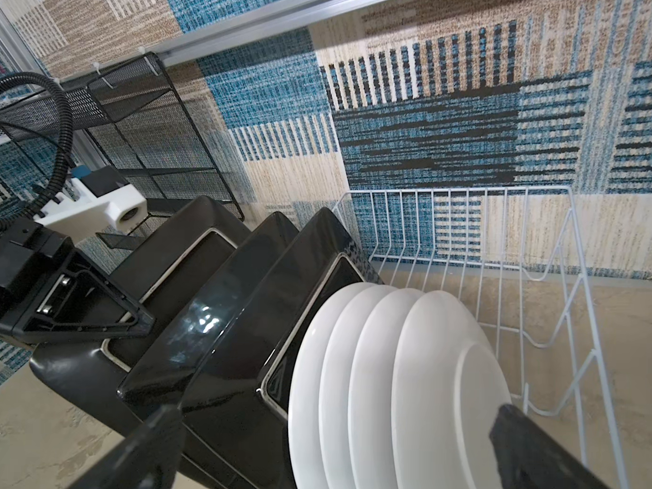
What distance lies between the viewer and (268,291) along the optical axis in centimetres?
25.7

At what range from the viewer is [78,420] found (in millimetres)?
505

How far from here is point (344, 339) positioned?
0.241 m

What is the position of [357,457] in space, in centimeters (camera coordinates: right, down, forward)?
(2.0, 12.5, 20.1)

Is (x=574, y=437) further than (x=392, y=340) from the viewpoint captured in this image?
Yes

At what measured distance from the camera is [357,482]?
19.9 cm

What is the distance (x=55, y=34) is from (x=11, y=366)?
632 millimetres

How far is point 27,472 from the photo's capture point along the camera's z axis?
0.462m

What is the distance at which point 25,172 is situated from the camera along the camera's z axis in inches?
27.82

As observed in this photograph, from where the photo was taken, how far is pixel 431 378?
0.700ft

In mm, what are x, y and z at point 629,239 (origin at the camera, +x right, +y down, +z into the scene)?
(407, -7, 411)

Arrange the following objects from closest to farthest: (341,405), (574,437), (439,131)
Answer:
(341,405) → (574,437) → (439,131)

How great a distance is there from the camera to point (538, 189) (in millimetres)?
428

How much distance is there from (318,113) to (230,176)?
0.253 meters

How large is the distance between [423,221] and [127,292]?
0.427 meters

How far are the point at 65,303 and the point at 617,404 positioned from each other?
1.678 ft

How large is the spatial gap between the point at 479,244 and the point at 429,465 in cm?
39.1

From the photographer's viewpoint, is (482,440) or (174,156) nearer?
(482,440)

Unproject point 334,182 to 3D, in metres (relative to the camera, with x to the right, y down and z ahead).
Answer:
(0.017, -0.103, 0.570)

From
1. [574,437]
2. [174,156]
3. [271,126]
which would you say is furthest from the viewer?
[174,156]

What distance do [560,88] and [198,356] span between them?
0.458 metres

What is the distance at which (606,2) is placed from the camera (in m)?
0.302

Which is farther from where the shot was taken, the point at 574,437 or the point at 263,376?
the point at 574,437
